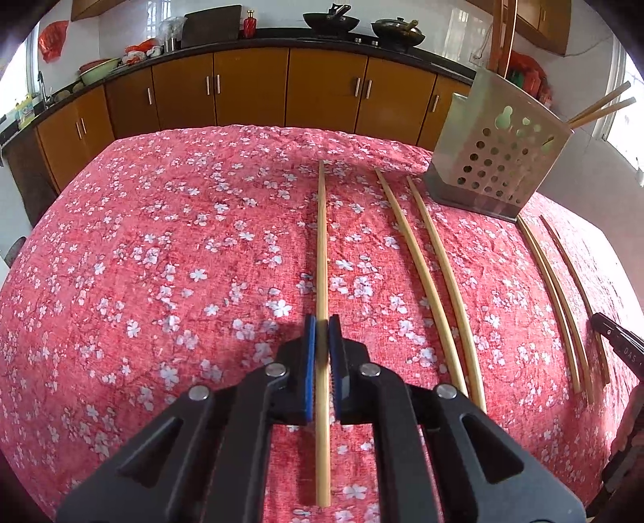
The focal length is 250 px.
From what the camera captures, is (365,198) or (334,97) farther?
(334,97)

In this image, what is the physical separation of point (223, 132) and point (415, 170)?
25.3 cm

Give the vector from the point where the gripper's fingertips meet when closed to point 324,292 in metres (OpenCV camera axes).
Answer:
(0.002, -0.017, 0.013)

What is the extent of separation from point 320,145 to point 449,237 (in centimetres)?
18.1

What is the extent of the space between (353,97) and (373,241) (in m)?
1.239

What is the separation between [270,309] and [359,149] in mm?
230

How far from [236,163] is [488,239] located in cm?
26.8

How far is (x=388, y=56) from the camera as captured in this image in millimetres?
879

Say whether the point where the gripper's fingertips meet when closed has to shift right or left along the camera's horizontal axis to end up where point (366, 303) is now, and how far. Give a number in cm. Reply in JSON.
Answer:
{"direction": "right", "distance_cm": 2.7}

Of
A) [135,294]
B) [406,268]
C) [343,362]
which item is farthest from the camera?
[406,268]

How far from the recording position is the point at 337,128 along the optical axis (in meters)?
1.224

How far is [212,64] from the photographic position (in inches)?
33.78

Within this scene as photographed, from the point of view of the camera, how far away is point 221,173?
217 millimetres

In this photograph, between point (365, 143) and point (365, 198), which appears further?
point (365, 143)

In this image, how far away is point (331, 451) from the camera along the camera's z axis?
0.092 m

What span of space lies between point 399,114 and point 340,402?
1.443 m

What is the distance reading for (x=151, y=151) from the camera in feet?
0.800

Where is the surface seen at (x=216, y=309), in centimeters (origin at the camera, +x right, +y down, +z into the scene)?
(-6.0, 2.7, 13.2)

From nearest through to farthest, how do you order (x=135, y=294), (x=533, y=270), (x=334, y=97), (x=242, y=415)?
1. (x=242, y=415)
2. (x=135, y=294)
3. (x=533, y=270)
4. (x=334, y=97)

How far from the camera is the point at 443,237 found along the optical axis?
196 mm

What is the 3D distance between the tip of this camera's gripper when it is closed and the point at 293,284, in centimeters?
3.3

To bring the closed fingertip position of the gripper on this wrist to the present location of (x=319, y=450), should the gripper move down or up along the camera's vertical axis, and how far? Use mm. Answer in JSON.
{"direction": "down", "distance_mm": 52}

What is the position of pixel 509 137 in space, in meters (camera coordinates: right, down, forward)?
(0.174, -0.116, 0.156)

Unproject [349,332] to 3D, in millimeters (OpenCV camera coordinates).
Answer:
(16, 39, 134)

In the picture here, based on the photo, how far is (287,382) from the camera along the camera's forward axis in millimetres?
76

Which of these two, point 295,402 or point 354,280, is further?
point 354,280

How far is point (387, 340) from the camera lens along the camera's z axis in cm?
13.3
